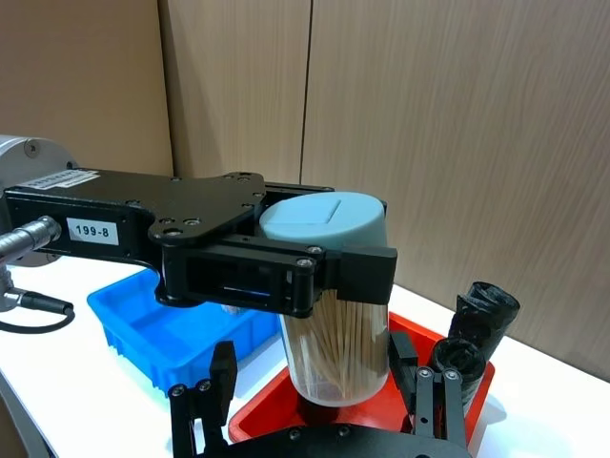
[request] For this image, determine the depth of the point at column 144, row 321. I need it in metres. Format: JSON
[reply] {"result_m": 0.519}
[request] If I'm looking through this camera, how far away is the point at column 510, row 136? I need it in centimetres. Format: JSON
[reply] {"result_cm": 47.1}
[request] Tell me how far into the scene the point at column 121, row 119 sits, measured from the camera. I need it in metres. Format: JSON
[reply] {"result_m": 0.816}
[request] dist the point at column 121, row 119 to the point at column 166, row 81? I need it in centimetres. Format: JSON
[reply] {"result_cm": 14.3}
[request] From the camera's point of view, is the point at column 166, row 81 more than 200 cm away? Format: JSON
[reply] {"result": false}
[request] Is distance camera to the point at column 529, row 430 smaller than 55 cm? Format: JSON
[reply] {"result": true}
